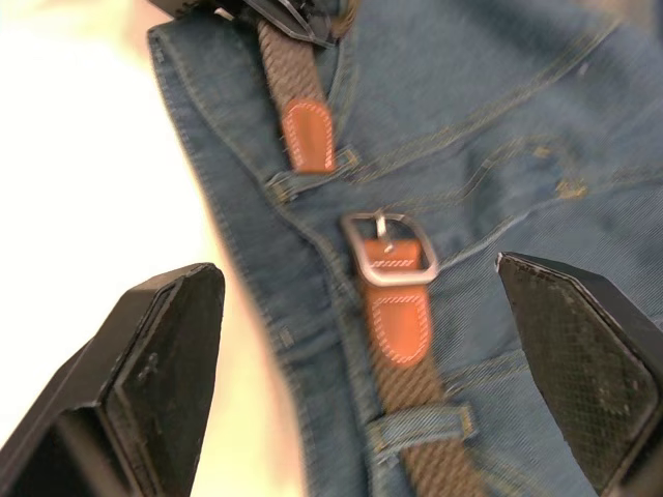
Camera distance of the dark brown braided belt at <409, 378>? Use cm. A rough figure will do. Maybe 19 cm.
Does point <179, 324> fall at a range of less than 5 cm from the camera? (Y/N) N
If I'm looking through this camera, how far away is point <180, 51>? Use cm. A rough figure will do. Depth: 22 cm.
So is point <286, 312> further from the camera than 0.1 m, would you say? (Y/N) Y
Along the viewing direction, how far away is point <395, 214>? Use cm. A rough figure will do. Around 21 cm.
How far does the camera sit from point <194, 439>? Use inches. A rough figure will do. Maybe 3 in.
